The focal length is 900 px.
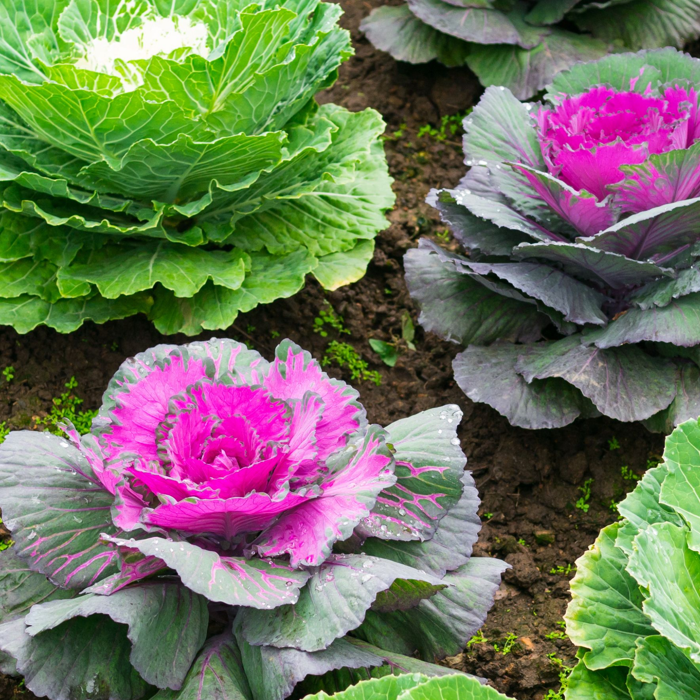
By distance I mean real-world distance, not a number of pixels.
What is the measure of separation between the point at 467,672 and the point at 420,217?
2.06m

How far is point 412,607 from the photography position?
7.22 feet

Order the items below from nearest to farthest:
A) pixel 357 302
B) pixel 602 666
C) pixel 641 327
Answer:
1. pixel 602 666
2. pixel 641 327
3. pixel 357 302

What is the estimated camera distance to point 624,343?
9.80 feet

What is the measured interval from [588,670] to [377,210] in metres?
1.98

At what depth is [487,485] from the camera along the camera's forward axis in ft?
10.6

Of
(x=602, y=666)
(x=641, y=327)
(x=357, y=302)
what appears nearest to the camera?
(x=602, y=666)

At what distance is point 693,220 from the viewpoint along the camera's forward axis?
293 centimetres

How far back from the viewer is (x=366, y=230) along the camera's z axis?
3.51 m

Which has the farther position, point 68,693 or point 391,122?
point 391,122

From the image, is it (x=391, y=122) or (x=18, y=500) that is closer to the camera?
(x=18, y=500)

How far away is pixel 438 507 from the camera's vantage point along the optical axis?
7.57 feet

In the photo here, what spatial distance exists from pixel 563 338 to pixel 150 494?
5.40 feet

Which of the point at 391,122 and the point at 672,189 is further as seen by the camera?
the point at 391,122

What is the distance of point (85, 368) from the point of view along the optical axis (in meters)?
3.36

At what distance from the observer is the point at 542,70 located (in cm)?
419

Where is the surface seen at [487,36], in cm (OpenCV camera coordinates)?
(63, -144, 417)

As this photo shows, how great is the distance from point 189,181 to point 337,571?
1581mm

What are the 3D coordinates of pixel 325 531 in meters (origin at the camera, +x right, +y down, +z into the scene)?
(-0.06, 0.42, 2.10)

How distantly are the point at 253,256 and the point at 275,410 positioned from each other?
4.21 ft

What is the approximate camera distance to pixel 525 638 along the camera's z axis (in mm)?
2799

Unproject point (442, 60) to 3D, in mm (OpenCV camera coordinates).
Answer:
(444, -1397, 4368)

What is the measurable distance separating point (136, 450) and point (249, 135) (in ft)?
4.31
